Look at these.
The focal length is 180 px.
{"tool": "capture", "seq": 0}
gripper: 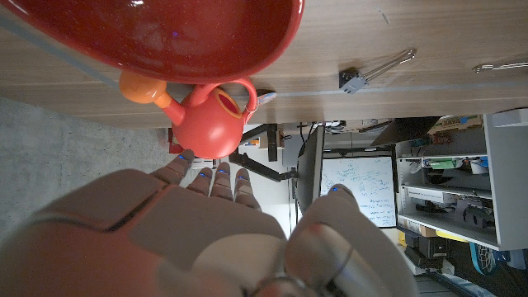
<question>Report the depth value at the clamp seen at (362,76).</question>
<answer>11.1 inches</answer>
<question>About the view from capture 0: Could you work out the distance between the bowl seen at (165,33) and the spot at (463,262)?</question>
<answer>111.8 inches</answer>
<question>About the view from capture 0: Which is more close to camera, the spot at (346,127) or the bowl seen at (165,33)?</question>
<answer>the bowl seen at (165,33)</answer>
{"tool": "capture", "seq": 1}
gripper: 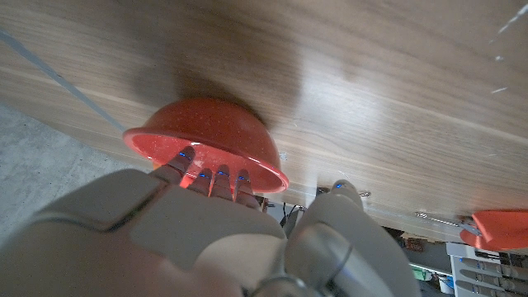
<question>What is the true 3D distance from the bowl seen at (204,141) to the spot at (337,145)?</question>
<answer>5.8 inches</answer>
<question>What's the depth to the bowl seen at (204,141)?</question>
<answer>4.7 inches</answer>
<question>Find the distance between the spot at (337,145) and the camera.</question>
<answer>7.9 inches</answer>
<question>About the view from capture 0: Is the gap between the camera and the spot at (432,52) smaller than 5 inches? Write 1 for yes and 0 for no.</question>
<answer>0</answer>
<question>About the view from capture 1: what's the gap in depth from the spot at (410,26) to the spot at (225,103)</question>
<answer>2.6 inches</answer>
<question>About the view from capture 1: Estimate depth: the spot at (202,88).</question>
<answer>6.3 inches</answer>
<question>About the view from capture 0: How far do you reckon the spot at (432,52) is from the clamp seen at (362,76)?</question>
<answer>3.5 inches</answer>
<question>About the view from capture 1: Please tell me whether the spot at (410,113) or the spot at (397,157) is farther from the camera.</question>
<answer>the spot at (397,157)</answer>
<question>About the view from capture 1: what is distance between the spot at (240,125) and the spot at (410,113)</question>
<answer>5.0 inches</answer>
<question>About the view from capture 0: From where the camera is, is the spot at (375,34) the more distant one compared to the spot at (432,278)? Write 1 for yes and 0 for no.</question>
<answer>0</answer>
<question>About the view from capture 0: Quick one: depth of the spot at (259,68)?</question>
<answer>6.4 inches</answer>
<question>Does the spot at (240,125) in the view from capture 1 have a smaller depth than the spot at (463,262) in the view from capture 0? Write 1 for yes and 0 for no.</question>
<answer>1</answer>
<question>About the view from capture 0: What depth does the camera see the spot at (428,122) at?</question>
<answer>28.3 inches</answer>
